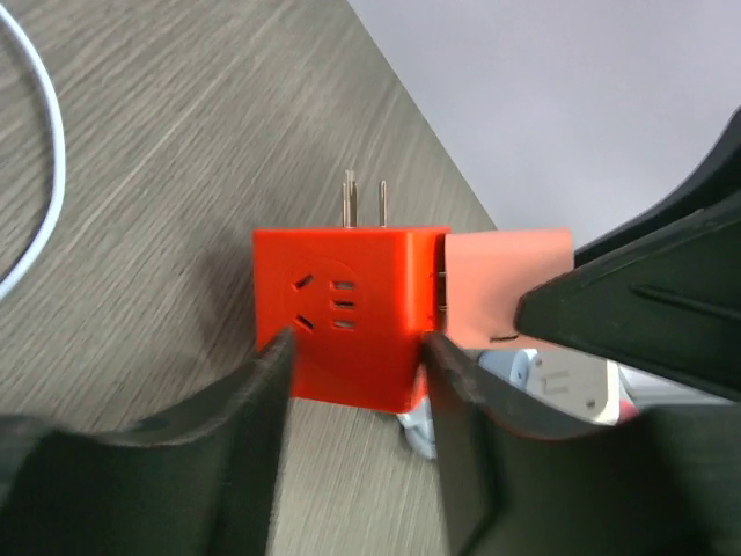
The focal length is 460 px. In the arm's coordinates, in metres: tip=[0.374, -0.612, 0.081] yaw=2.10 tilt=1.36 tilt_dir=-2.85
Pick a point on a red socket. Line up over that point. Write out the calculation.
Red socket: at (346, 320)
Spot straight below the gripper: (361, 336)
Error right in the image: about -0.008 m
Error up in the image: about 0.004 m
Image right, in the arm's axes = (cos(yaw), sin(yaw)) = (cos(2.10), sin(2.10)) = (-0.505, 0.863)
Image up, in the arm's axes = (-sin(yaw), cos(yaw)) = (-0.863, -0.505)
Move = error right * image right + error up * image up = -0.008 * (-0.505, 0.863) + 0.004 * (-0.863, -0.505) = (0.001, -0.009) m
Target = tip + move = (0.374, -0.612) + (0.001, -0.009) = (0.375, -0.621) m
Length of the move = sqrt(0.001^2 + (-0.009)^2) = 0.009 m
Lined up to begin with (within 0.02 m)? 0.009 < 0.02, so yes
